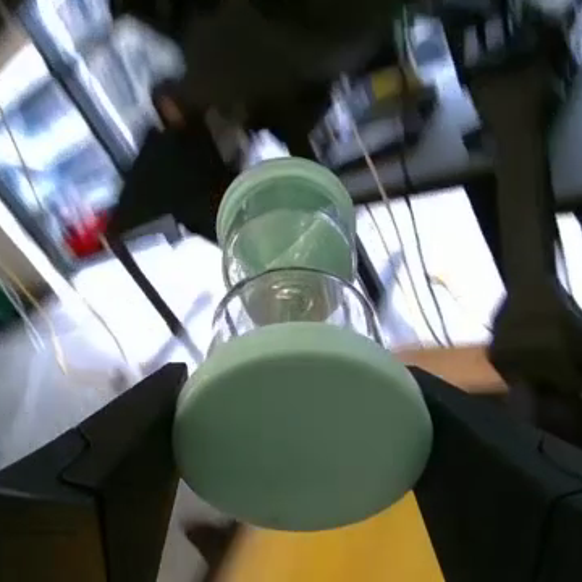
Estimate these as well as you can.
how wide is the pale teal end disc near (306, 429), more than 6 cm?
No.

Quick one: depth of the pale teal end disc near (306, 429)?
About 8.7 cm.

